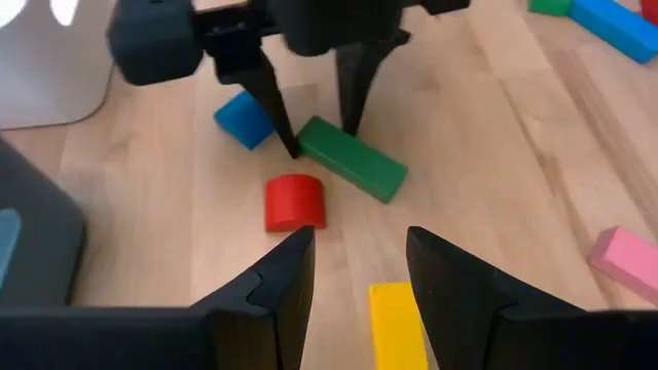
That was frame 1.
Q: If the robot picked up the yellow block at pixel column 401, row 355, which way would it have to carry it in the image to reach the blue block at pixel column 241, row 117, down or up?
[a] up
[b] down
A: a
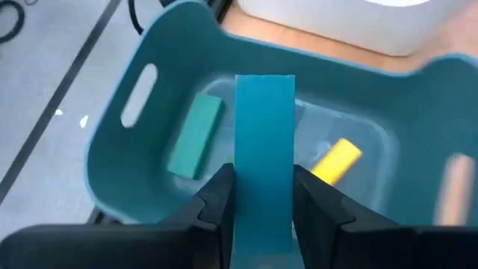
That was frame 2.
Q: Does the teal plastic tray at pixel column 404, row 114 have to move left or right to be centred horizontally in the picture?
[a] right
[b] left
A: b
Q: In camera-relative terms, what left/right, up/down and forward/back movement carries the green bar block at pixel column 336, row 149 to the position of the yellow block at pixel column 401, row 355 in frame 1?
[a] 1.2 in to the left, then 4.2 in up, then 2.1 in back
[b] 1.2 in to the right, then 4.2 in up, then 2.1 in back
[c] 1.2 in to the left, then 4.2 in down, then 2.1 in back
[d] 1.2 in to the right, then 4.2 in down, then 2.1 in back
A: d
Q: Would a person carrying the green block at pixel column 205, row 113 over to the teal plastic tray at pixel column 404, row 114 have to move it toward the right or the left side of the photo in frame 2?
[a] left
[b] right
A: b
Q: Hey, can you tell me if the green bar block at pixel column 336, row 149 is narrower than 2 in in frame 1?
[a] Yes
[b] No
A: a
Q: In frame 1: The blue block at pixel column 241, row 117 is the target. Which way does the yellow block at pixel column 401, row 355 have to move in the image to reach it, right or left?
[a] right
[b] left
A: b
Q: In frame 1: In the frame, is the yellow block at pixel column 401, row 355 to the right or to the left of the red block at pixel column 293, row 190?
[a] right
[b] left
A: a
